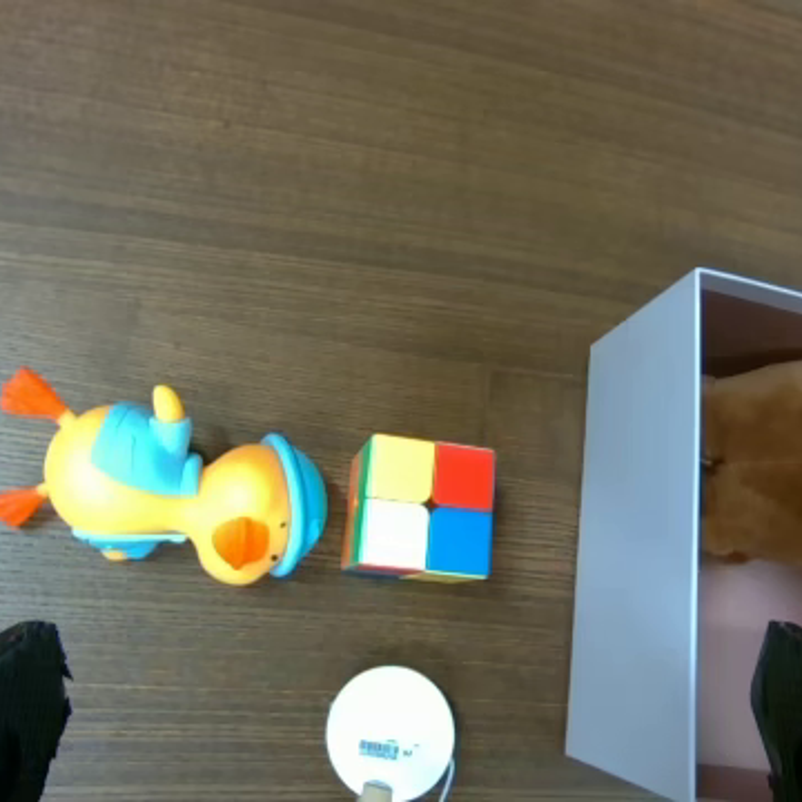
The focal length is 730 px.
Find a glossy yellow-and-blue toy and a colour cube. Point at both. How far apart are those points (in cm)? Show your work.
Glossy yellow-and-blue toy: at (137, 493), depth: about 25.2 cm
Colour cube: at (419, 486), depth: about 27.4 cm
Gap across the image: about 9.9 cm
Depth gap = 27.4 - 25.2 = 2.2 cm
Total distance = sqrt(gap across the image^2 + depth gap^2) = sqrt(9.9^2 + 2.2^2) = 10.1 cm
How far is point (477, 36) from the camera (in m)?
0.41
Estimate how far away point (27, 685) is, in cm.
8.7
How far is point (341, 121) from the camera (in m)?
0.37
